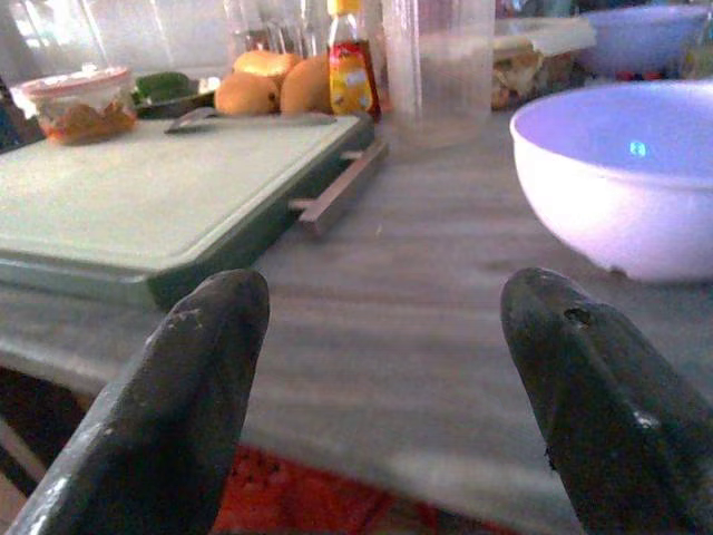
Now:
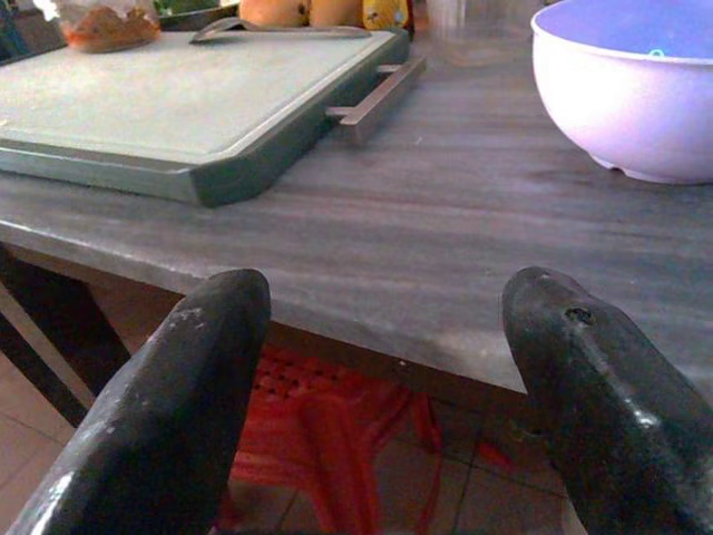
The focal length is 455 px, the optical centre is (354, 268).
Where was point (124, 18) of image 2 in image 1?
[101, 113]
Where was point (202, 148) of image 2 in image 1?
[162, 251]
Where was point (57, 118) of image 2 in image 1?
[24, 220]
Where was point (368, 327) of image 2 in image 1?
[317, 448]
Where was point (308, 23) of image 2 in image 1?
[278, 110]
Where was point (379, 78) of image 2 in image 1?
[341, 166]
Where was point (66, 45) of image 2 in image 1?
[45, 137]
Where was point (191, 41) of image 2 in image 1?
[165, 131]
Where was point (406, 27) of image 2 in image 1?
[371, 110]
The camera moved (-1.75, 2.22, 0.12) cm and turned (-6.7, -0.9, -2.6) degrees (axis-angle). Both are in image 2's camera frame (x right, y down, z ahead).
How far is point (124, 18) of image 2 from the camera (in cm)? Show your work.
In image 1: (101, 113)
Lens distortion: small
Without the rotation = (101, 113) rotated by (6.7, 0.9, 2.6) degrees = (107, 41)
Parallax in y = 41 - 18 = 23 px
Pixels from centre = 41 - 268 = -227 px
Depth = (focal length * move down - pixels from centre * move ahead) / parallax = (455 * 2.22 - (-227) * 0.12) / 23 = (1010.1 - (-27.24)) / 23 = 1037.34 / 23 = 45.1 cm
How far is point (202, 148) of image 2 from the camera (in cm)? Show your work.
In image 1: (162, 251)
Lens distortion: small
Without the rotation = (162, 251) rotated by (6.7, 0.9, 2.6) degrees = (170, 189)
Parallax in y = 189 - 148 = 41 px
Pixels from centre = 189 - 268 = -79 px
Depth = (focal length * move down - pixels from centre * move ahead) / parallax = (455 * 2.22 - (-79) * 0.12) / 41 = (1010.1 - (-9.48)) / 41 = 1019.58 / 41 = 24.9 cm
